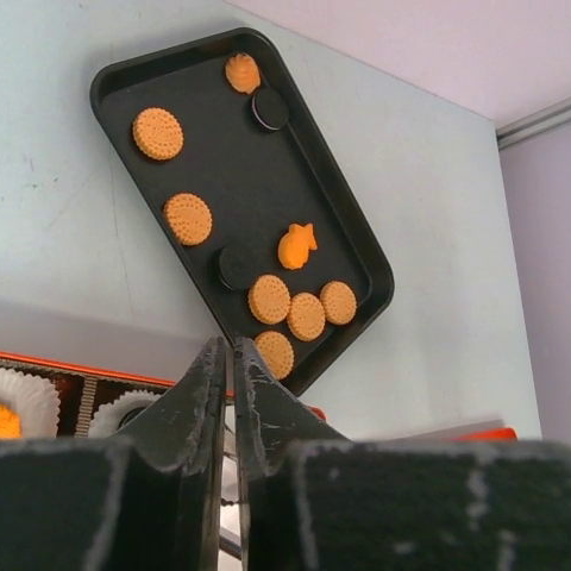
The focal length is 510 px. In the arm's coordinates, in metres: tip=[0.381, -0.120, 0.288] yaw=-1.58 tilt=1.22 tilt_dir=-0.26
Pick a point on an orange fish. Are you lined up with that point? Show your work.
Orange fish: pixel (296, 243)
Spot straight below the gripper: (31, 391)
Error right in the image ~ 0.248 m
Error up in the image ~ 0.155 m
Image right, in the arm's axes = (cos(yaw), sin(yaw)) = (cos(-1.58), sin(-1.58)) = (-0.009, -1.000)
Image up, in the arm's axes = (-sin(yaw), cos(yaw)) = (1.000, -0.009)
Move = error right * image right + error up * image up = 0.248 * (-0.009, -1.000) + 0.155 * (1.000, -0.009) = (0.153, -0.249) m
Target = tip + move = (0.381, -0.120) + (0.153, -0.249) = (0.534, -0.369) m
Distance to move = sqrt(0.153**2 + (-0.249)**2) = 0.292 m
Lined up (within 0.02 m)? 0.292 >= 0.02, so no
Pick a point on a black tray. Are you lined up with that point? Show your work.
Black tray: pixel (264, 177)
Spot straight below the gripper: (31, 391)
Error right in the image ~ 0.219 m
Error up in the image ~ 0.227 m
Image right, in the arm's axes = (cos(yaw), sin(yaw)) = (cos(-1.58), sin(-1.58)) = (-0.009, -1.000)
Image up, in the arm's axes = (-sin(yaw), cos(yaw)) = (1.000, -0.009)
Move = error right * image right + error up * image up = 0.219 * (-0.009, -1.000) + 0.227 * (1.000, -0.009) = (0.225, -0.221) m
Target = tip + move = (0.381, -0.120) + (0.225, -0.221) = (0.606, -0.341) m
Distance to move = sqrt(0.225**2 + (-0.221)**2) = 0.315 m
Lined up (within 0.02 m)? 0.315 >= 0.02, so no
